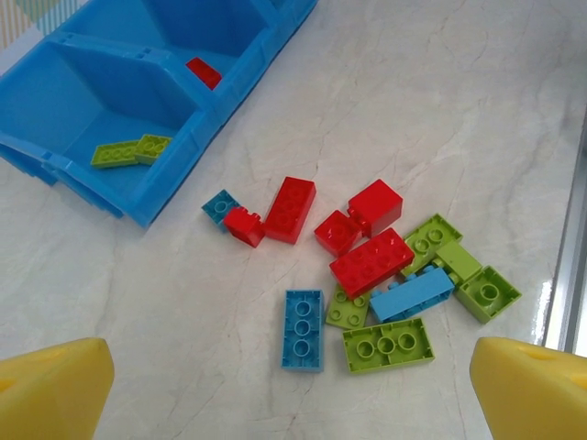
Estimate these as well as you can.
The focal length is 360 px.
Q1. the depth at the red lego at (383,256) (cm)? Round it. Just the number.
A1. 30

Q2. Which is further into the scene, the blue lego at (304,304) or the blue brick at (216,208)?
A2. blue brick

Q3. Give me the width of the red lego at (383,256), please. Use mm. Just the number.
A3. 34

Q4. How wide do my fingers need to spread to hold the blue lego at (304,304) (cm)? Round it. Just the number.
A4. 3

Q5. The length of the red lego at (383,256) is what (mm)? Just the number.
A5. 62

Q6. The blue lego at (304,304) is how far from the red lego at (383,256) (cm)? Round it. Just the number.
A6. 8

